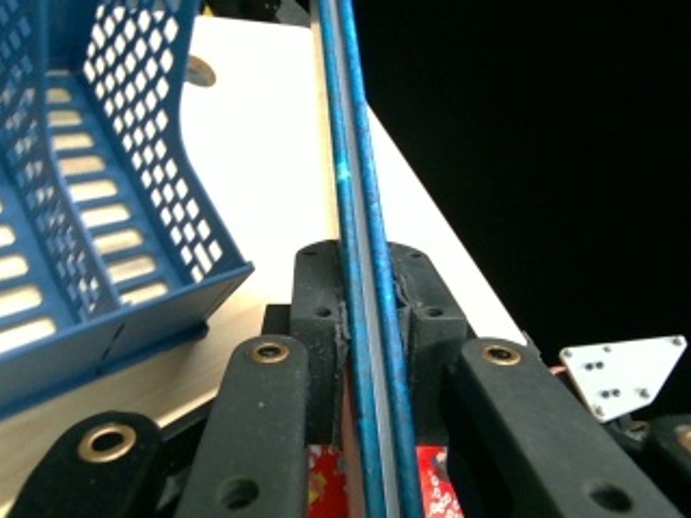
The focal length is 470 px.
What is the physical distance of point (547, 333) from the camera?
1.005 meters

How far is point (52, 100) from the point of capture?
37.2 cm

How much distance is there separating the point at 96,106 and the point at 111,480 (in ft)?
1.333

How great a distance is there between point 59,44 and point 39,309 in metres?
0.228

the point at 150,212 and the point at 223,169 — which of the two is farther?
the point at 223,169

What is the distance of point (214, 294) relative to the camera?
0.292 metres

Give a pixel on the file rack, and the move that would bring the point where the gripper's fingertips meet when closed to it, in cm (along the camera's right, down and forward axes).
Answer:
(24,216), offset (-22.6, -3.7, 19.8)

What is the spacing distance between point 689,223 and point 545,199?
228mm

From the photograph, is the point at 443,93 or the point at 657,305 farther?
the point at 443,93

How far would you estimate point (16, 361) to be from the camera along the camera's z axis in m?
0.202

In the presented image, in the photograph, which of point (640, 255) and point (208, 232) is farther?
point (640, 255)

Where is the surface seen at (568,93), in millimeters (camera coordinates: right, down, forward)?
(384, -285, 827)

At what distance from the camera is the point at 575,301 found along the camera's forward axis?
0.937 meters

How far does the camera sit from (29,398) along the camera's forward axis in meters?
0.262

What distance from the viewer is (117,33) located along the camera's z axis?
33.1 centimetres

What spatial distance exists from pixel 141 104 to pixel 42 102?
98mm

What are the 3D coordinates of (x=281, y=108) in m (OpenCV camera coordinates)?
(-0.075, -0.175, 0.542)

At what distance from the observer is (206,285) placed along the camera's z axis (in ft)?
0.875

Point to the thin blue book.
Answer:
[353, 162]
